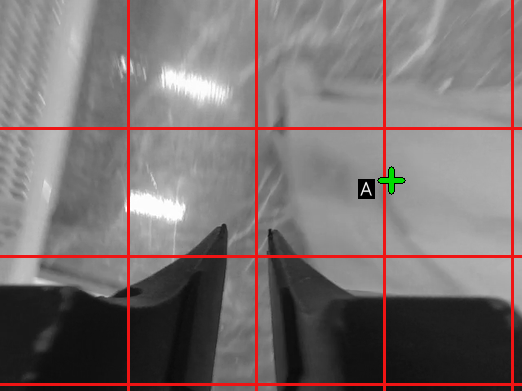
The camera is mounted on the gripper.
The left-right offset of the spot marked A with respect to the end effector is five inches to the right.
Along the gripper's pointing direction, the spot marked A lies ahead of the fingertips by five inches.
